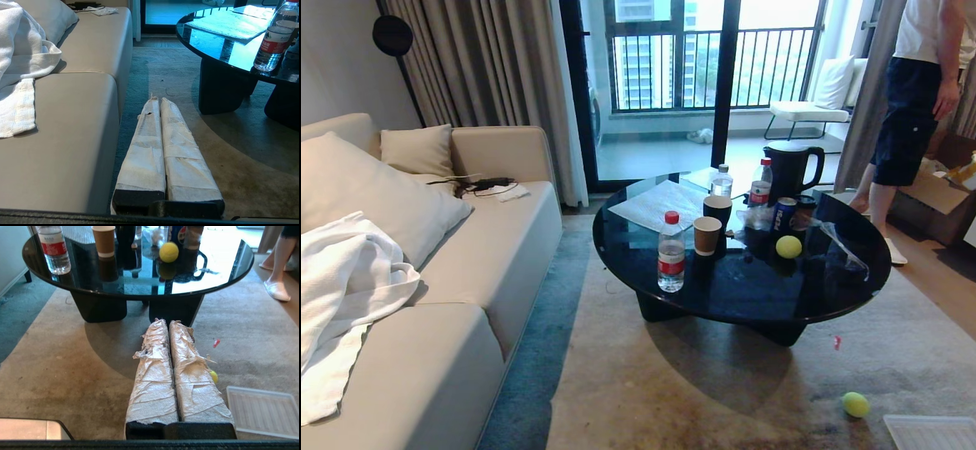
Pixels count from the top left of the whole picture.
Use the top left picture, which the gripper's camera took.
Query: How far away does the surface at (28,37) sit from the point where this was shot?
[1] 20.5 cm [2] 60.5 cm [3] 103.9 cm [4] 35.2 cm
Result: [2]
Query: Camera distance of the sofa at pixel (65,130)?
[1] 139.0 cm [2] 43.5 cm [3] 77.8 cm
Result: [2]
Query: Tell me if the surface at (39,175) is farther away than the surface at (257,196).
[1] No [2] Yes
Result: [1]
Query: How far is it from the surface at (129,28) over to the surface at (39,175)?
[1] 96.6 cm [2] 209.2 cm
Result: [1]
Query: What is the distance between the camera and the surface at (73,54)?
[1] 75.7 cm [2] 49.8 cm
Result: [1]
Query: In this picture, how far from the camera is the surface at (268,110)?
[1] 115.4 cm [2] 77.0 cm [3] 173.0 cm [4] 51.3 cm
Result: [1]
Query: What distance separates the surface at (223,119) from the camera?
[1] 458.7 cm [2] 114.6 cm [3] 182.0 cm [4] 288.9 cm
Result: [2]
